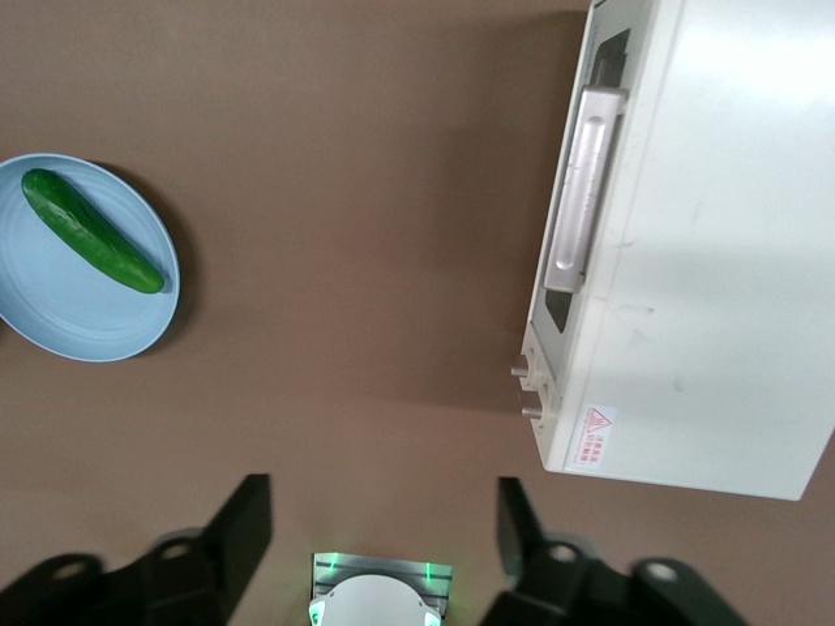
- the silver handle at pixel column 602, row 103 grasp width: 1.0 inches
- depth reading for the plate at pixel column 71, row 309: 22.3 inches
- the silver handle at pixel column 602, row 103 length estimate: 5.2 inches
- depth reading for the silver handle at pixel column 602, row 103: 12.2 inches
